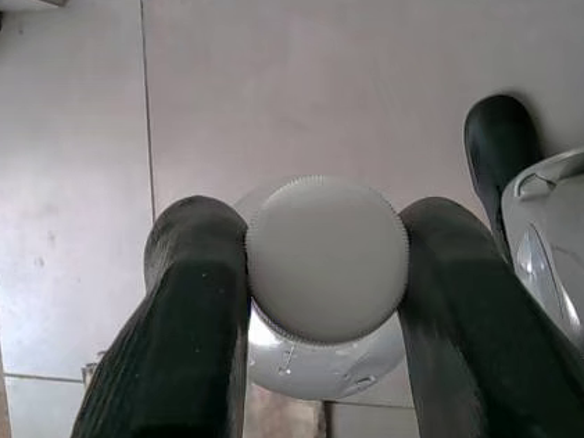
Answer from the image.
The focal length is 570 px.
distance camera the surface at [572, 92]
57.7cm
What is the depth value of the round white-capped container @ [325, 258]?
8.7cm
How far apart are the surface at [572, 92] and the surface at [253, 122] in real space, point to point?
34.3cm
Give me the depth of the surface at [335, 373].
12.4cm
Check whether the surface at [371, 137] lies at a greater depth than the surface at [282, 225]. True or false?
true
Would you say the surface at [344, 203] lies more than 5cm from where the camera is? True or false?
true
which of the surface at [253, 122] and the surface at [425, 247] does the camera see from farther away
the surface at [253, 122]
